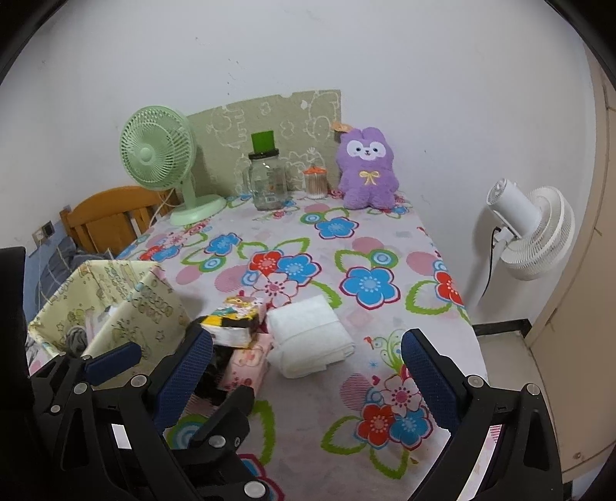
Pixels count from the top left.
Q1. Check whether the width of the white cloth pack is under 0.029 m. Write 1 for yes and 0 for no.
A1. 0

